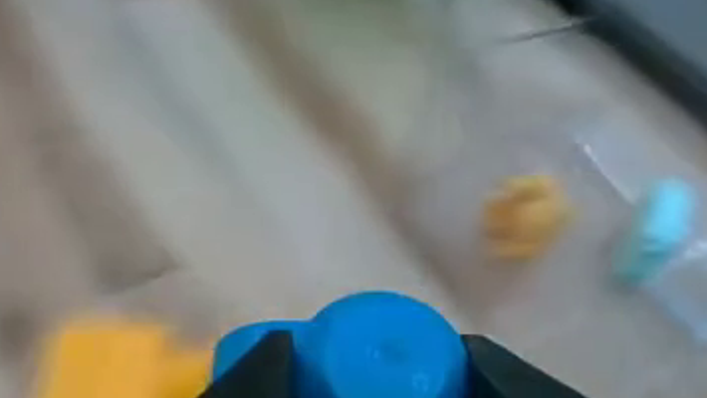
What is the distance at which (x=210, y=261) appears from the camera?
0.280m

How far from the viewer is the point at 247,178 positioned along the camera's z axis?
0.316 metres

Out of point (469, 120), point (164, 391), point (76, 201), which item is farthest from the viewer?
point (469, 120)

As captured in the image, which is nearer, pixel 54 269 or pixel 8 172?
pixel 54 269

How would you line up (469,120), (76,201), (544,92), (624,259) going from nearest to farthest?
(76,201) < (624,259) < (469,120) < (544,92)

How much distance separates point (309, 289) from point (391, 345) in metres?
0.196

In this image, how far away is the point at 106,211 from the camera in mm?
287

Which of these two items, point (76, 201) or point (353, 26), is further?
point (353, 26)

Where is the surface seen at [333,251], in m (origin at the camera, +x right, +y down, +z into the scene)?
(-0.010, 0.025, 0.297)

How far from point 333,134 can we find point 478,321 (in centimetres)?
12.6

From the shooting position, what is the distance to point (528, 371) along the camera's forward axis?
3.51 inches

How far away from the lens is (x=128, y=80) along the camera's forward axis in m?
0.345

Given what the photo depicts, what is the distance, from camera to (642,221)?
0.301m

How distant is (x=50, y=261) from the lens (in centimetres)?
26.5

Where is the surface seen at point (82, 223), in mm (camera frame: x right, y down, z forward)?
(-121, 11, 280)

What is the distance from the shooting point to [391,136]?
35.6 cm

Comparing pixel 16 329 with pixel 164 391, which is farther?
pixel 16 329

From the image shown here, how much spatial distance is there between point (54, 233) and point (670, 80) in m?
0.375

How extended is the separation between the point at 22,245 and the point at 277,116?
0.473 ft

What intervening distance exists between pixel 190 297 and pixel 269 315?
0.034 m

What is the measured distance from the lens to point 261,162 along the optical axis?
324 mm

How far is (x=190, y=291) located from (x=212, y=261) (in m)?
0.018

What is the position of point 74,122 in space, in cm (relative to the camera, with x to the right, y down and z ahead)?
(-14.0, -3.8, 31.8)
